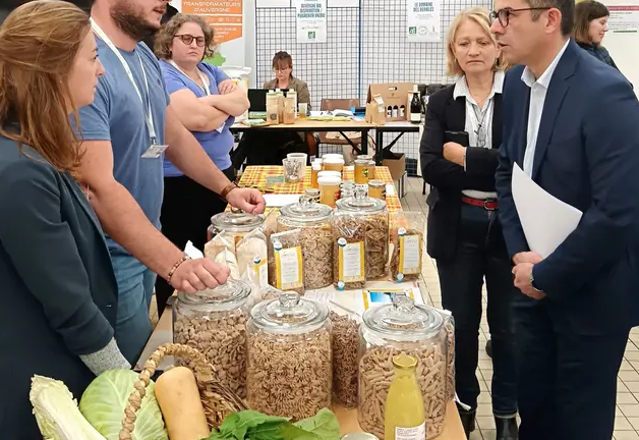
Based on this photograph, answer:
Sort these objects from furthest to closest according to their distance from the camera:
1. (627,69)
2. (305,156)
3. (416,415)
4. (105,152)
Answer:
1. (627,69)
2. (305,156)
3. (105,152)
4. (416,415)

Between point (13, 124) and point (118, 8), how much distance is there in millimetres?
823

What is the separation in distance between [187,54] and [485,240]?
1759 mm

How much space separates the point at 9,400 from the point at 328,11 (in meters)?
7.08

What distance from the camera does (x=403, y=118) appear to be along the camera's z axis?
649 cm

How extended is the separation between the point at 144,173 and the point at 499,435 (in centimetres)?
172

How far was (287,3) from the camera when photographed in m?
7.86

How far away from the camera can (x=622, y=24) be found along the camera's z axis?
787 cm

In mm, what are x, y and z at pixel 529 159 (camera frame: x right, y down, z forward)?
(617, -178, 2024)

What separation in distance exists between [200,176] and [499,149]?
41.8 inches

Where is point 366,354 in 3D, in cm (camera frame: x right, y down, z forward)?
(10, 27, 139)

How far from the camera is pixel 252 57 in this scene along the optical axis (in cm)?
796

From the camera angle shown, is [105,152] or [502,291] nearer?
[105,152]

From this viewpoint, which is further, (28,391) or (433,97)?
(433,97)

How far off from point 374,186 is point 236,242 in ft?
2.78

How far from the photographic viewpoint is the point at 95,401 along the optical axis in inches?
49.0

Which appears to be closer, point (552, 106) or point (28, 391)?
point (28, 391)

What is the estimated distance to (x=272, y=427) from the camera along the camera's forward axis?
117cm

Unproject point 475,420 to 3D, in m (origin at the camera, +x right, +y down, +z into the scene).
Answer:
(0.67, 0.85, 2.94)

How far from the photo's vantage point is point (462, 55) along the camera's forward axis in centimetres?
258

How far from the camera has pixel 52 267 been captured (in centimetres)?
134

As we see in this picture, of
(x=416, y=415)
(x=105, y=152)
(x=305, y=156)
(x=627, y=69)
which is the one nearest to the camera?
(x=416, y=415)

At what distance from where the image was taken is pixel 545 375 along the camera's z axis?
213 centimetres
